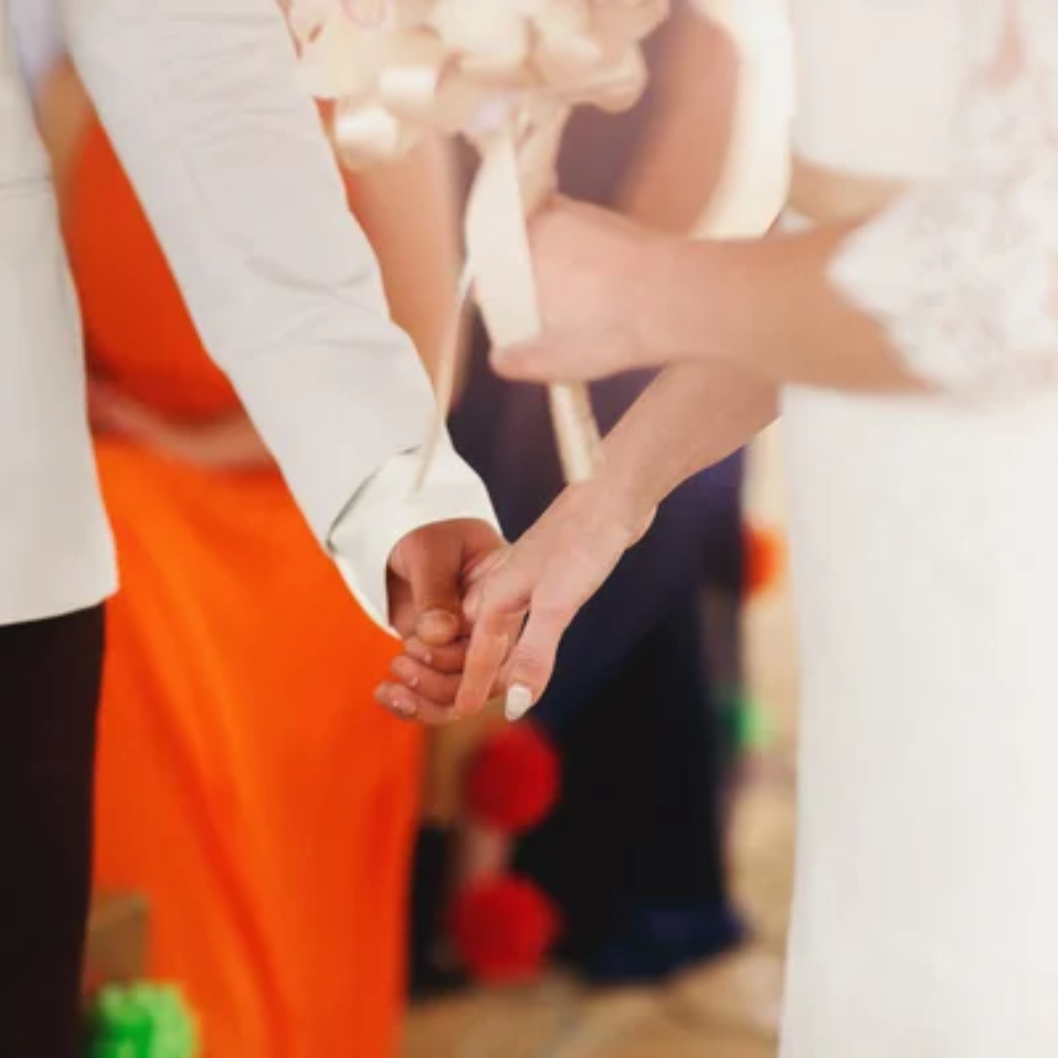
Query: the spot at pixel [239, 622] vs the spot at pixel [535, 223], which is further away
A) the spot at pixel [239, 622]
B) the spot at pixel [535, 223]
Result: A)
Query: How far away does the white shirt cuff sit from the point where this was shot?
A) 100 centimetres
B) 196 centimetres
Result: B)
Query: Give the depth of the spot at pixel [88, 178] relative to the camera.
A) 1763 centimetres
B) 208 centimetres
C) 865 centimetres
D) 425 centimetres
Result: B)
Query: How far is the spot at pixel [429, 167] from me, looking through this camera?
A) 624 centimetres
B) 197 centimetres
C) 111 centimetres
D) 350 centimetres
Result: B)
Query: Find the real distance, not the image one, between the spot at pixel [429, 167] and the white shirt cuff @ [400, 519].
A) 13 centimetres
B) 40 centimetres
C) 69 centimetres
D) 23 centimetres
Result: D)
